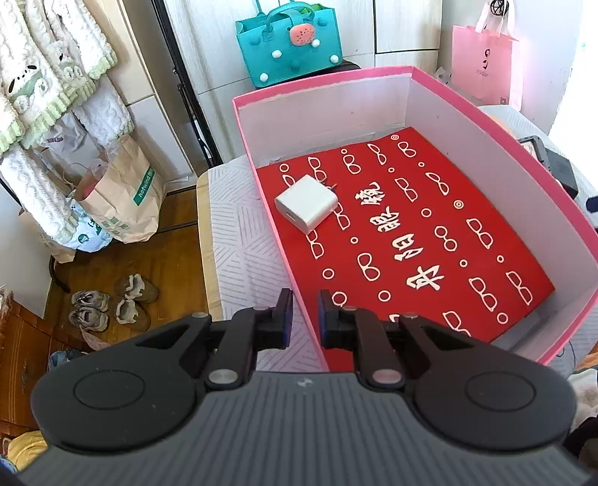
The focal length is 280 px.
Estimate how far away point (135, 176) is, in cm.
87.7
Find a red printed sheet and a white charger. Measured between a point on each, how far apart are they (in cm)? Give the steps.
Red printed sheet: at (411, 239), depth ≈ 23.3 cm
White charger: at (307, 204), depth ≈ 24.9 cm
Difference in the image plane ≈ 9.7 cm
Depth difference = 24.9 − 23.3 = 1.6 cm
Straight-line distance = √(difference in the image plane² + depth difference²) = √(9.7² + 1.6²) = 9.8 cm
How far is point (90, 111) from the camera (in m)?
0.732
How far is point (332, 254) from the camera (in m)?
0.240
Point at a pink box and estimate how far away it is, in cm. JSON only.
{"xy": [483, 120], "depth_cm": 19.9}
